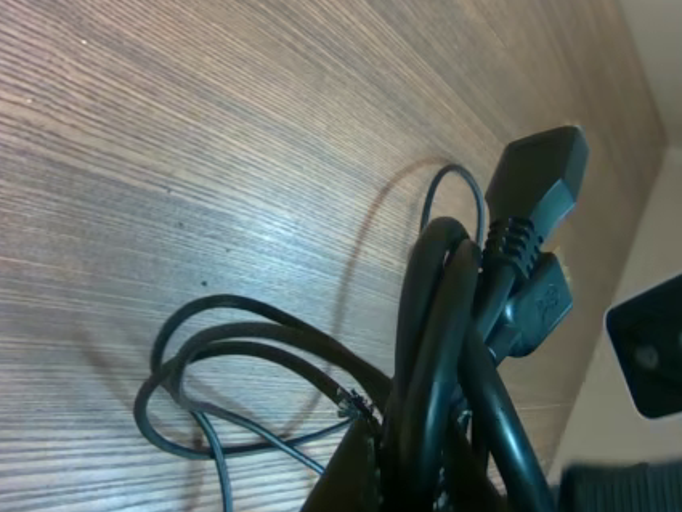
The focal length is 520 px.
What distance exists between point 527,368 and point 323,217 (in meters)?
0.453

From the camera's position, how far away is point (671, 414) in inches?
6.08

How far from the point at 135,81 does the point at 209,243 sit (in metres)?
0.089

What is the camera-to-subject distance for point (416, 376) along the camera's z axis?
0.284ft

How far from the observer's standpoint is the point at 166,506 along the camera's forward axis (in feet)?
1.068

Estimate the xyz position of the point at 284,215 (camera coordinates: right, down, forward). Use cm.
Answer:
(-3.3, -2.4, 32.7)

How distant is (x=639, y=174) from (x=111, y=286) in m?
0.807

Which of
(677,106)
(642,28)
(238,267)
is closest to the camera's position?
(238,267)

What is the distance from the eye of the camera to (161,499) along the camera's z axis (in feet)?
1.055

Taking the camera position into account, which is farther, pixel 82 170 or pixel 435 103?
pixel 435 103

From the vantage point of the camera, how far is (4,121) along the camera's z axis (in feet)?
0.723

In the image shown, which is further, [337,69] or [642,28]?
[642,28]

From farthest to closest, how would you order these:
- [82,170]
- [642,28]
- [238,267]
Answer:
[642,28] > [238,267] > [82,170]

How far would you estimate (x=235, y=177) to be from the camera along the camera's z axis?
11.67 inches

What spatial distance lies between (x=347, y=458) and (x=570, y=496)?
0.041 m

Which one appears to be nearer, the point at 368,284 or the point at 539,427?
the point at 368,284

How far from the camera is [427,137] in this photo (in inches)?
15.78

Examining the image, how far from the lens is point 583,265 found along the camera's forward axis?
0.719 meters

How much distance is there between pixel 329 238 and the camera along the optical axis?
0.358m

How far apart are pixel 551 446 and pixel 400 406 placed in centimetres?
89.0

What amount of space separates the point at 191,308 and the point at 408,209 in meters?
0.185

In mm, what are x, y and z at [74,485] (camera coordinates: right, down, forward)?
(-135, 118, 282)

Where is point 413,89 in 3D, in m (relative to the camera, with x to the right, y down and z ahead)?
(0.053, -0.121, 0.375)
